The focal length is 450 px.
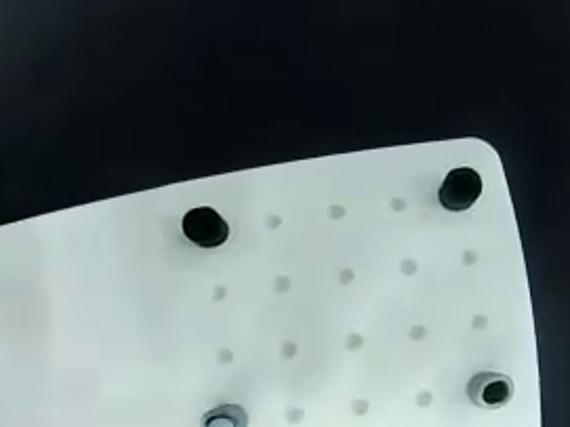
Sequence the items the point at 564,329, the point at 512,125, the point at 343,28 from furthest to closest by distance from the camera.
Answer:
the point at 343,28
the point at 512,125
the point at 564,329

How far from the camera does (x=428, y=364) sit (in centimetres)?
12.5

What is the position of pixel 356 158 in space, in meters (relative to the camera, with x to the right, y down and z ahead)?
(0.024, -0.018, 0.146)

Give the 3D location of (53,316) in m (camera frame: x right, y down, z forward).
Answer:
(-0.085, 0.036, 0.144)

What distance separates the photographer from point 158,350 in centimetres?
13.6

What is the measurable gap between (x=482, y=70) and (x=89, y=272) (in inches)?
6.52

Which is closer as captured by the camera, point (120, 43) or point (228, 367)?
point (228, 367)

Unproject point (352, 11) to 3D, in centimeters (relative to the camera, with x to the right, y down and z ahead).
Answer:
(2.9, -8.4, 17.0)

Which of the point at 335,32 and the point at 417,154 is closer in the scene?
the point at 417,154

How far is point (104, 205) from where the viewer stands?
154 millimetres

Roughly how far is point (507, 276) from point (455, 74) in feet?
0.253

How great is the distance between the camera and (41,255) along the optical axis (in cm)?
15.2

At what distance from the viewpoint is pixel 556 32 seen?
0.515 feet

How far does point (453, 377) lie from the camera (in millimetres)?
123

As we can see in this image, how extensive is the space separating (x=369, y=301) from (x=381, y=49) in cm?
9.6

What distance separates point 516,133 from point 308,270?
0.092 m

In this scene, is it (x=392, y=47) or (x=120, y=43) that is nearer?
(x=392, y=47)

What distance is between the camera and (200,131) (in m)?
0.162

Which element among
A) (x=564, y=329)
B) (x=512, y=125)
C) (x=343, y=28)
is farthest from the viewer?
(x=343, y=28)

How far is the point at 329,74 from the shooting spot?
0.531 ft

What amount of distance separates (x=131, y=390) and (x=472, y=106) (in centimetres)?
15.7

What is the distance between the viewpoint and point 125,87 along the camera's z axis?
0.174 metres

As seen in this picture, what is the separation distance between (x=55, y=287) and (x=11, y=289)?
23mm
